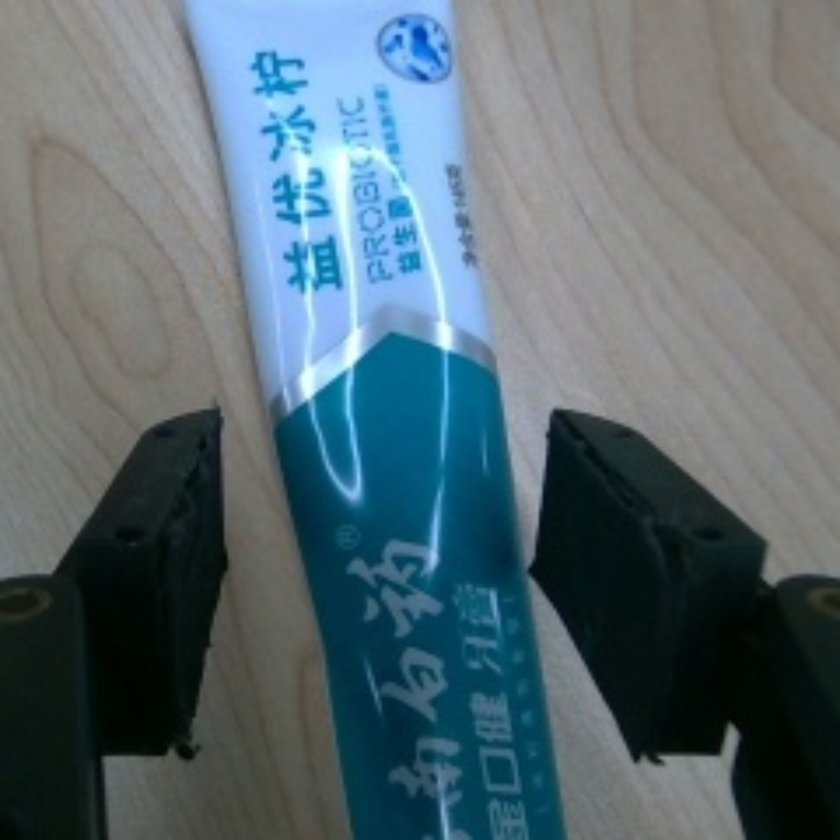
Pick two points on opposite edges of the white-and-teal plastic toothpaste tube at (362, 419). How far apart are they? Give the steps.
Actual size ~ 3.3 cm
Endpoints: (274, 432), (499, 401)
Size in pixels = sqrt((499 - 274)**2 + (432 - 401)**2) = 227 px
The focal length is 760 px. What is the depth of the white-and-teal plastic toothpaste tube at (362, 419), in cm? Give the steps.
Depth = focal length * actual size / size in pixels = 760 * 3.3 / 227 = 11.0 cm
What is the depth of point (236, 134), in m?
0.116
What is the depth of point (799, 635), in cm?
6.1
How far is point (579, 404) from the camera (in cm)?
13.1
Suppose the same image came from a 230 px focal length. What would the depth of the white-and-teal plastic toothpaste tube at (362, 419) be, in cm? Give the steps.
Depth = focal length * actual size / size in pixels = 230 * 3.3 / 227 = 3.3 cm
